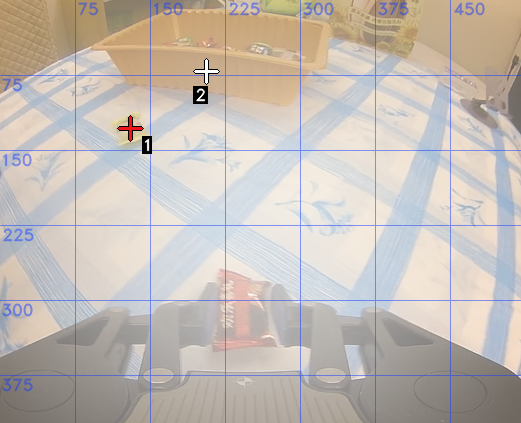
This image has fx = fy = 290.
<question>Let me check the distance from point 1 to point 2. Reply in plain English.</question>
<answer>It's about 10.4 centimetres.</answer>
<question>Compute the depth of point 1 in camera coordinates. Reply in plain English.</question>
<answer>Point 1 sits about 25.1 centimetres away.</answer>
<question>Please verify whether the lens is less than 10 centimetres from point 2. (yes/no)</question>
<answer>No.</answer>
